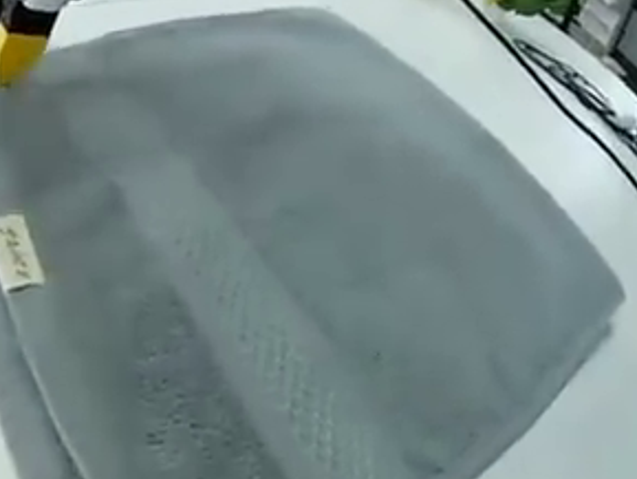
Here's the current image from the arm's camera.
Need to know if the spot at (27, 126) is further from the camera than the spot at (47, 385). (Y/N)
Y

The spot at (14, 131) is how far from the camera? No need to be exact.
about 218 millimeters

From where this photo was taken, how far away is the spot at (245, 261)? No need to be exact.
about 198 millimeters

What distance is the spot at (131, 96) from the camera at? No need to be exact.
about 266 millimeters

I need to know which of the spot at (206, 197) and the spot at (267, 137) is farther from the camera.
the spot at (267, 137)

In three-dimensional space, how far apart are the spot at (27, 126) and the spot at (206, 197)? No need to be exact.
about 115 millimeters

